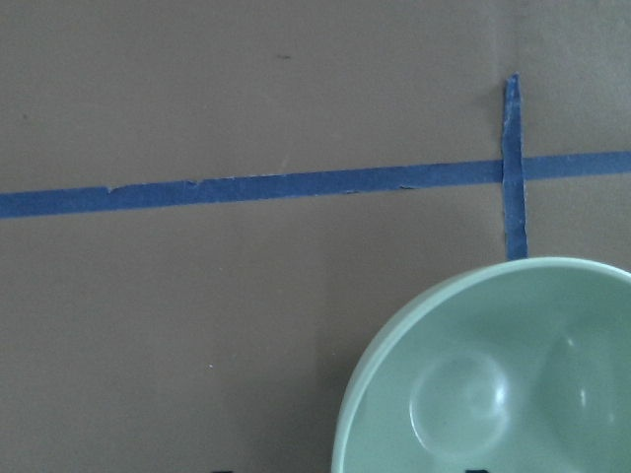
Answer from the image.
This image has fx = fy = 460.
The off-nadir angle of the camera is 5 deg.
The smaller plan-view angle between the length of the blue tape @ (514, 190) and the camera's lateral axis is 86 deg.
